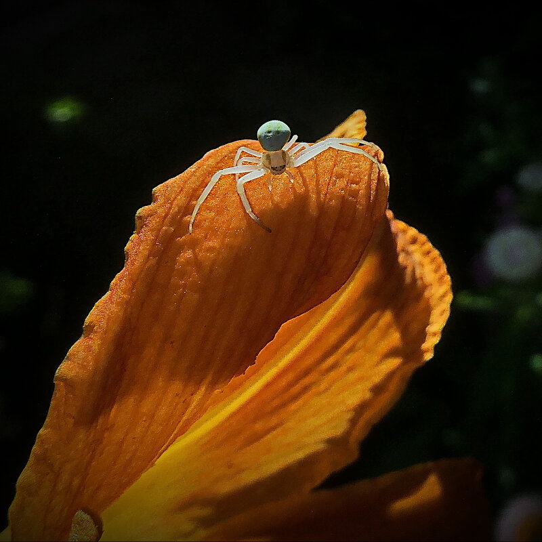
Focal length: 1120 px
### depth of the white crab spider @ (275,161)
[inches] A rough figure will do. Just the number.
5

